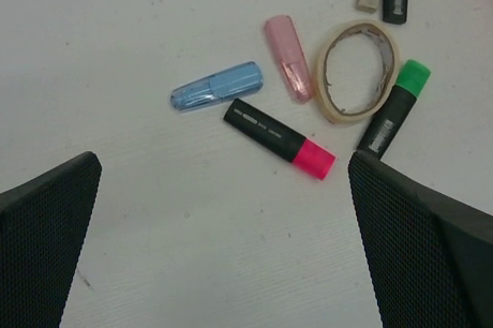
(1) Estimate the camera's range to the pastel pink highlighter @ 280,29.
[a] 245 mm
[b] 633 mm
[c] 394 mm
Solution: [c]
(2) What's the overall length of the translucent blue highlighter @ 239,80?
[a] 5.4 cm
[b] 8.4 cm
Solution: [b]
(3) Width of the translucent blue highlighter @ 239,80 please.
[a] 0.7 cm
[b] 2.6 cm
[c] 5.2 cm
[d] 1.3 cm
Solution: [b]
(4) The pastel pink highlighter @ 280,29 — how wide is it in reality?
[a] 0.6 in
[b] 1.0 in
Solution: [b]
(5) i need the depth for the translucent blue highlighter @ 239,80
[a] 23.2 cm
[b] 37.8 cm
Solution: [b]
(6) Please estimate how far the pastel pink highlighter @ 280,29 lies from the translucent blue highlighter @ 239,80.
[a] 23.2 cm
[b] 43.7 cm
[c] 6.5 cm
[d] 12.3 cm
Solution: [c]
